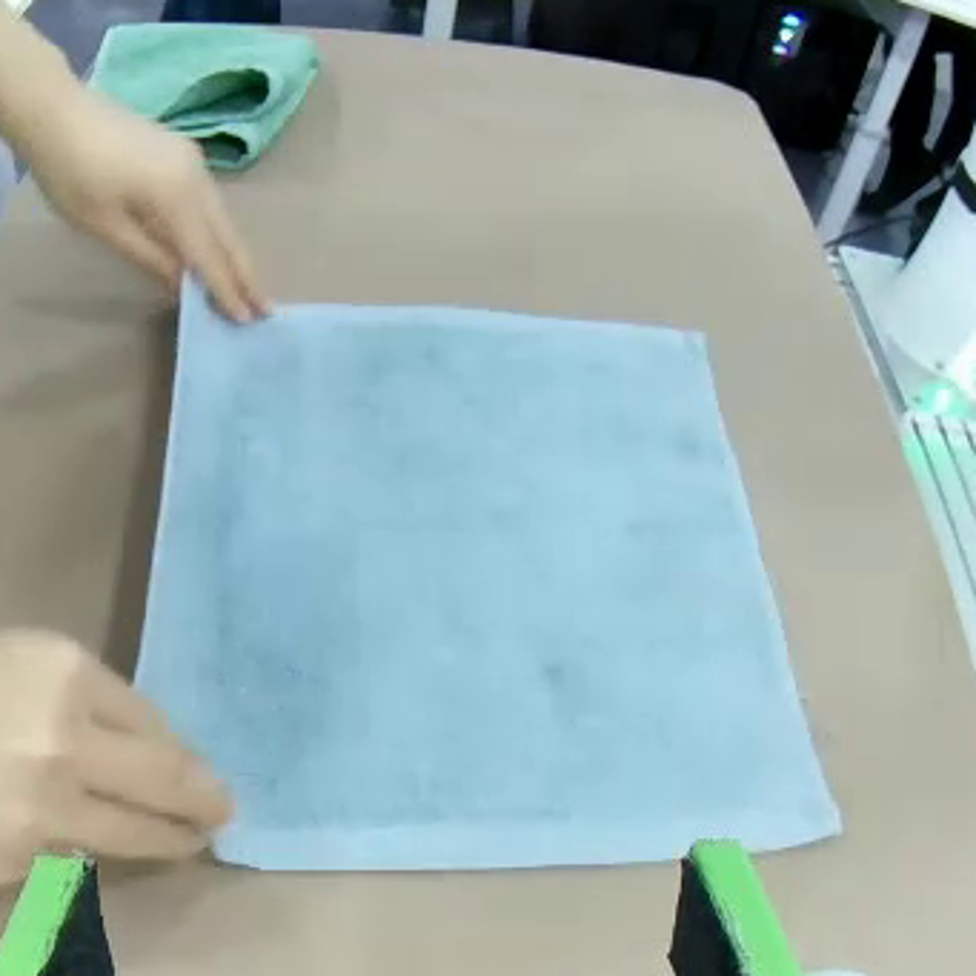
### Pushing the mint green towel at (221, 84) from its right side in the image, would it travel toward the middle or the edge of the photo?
the edge

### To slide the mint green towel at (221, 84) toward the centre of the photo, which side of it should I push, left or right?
left

